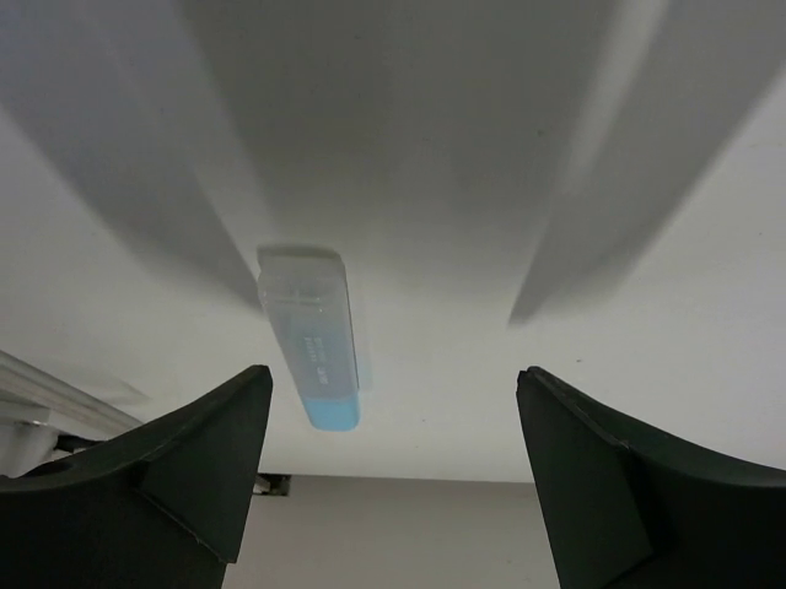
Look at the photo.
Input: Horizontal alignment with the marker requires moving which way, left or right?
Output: Left.
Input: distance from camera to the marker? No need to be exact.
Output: 16 centimeters.
